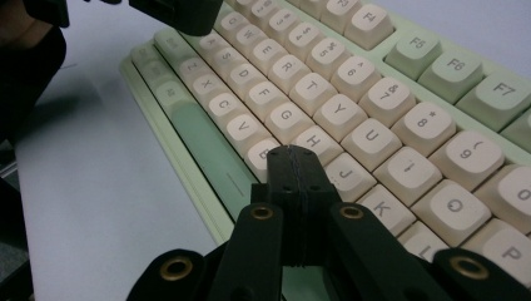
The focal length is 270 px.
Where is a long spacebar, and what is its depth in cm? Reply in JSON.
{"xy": [229, 176], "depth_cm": 12.0}
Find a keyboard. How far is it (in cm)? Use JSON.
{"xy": [321, 75], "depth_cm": 13.7}
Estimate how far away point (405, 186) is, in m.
0.100
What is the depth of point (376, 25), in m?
0.133
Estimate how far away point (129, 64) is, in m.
0.182
